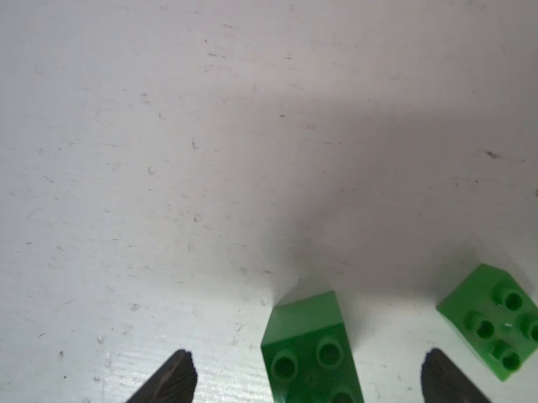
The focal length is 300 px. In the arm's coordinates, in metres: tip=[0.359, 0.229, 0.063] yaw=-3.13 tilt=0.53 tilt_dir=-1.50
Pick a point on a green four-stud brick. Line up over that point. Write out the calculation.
Green four-stud brick: at (314, 374)
Spot straight below the gripper: (312, 345)
Offset right in the image ≈ 0.001 m
Offset up in the image ≈ -0.009 m
Image right, in the arm's axes = (cos(yaw), sin(yaw)) = (cos(-3.13), sin(-3.13)) = (-1.000, -0.012)
Image up, in the arm's axes = (-sin(yaw), cos(yaw)) = (0.012, -1.000)
Move = offset right × image right + offset up × image up = 0.001 × (-1.000, -0.012) + (-0.009) × (0.012, -1.000) = (-0.001, 0.009) m
Goal = tip + move = (0.359, 0.229) + (-0.001, 0.009) = (0.358, 0.238) m
Length of the move = √((-0.001)² + 0.009²) = 0.009 m
Lined up already (within 0.02 m)? 0.009 < 0.02, so yes
